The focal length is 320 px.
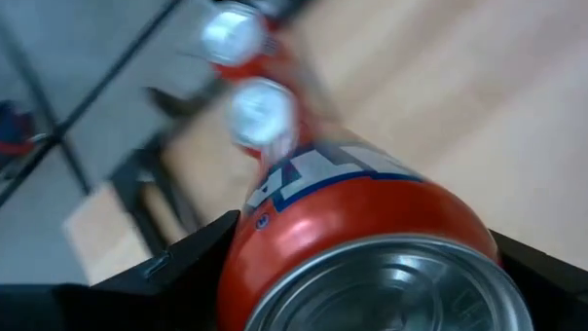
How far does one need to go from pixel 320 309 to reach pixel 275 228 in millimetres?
19

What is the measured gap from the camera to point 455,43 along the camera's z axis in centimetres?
33.3

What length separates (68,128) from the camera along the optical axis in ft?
5.63

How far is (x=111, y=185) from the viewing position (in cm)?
42.6

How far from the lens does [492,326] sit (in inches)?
2.45

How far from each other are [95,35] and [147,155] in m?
1.70

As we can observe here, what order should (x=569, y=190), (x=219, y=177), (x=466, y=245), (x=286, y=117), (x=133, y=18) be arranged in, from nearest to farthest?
(x=466, y=245)
(x=286, y=117)
(x=569, y=190)
(x=219, y=177)
(x=133, y=18)

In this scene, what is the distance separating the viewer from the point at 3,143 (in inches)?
69.63

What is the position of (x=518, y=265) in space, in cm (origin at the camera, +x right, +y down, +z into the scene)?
(4.8, 2.1, 6.5)

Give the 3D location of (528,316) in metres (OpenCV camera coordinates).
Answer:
(0.046, 0.029, 0.059)

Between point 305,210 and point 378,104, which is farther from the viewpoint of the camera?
point 378,104

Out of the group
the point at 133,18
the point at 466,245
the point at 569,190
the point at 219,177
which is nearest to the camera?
the point at 466,245

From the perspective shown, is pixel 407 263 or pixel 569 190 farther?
pixel 569 190

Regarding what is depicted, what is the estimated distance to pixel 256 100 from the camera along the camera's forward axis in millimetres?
247

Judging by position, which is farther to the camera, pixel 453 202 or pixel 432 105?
pixel 432 105

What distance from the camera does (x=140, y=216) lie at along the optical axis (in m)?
0.41

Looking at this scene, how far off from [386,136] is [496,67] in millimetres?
129

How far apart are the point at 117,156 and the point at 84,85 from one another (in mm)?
458

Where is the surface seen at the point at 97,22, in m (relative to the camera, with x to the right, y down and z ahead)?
(-1.060, -0.771, 1.732)

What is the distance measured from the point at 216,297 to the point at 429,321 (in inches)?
1.92

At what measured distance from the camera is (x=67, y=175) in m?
1.69

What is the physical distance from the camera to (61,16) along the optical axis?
1.84 metres

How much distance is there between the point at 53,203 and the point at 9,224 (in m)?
0.33
